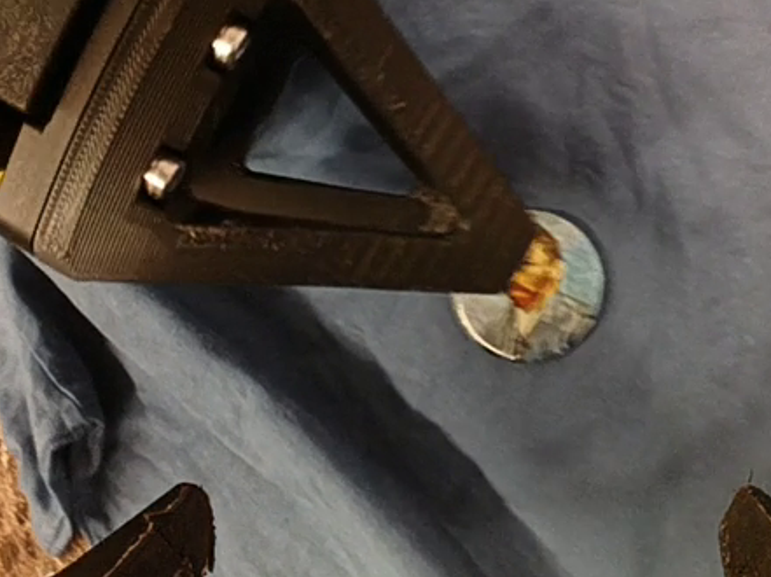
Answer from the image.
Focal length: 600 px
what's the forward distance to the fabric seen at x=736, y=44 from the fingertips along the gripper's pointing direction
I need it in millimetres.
Estimated 122 mm.
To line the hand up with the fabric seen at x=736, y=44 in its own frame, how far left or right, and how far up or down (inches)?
Go 3.4 in to the right and 2.5 in up.
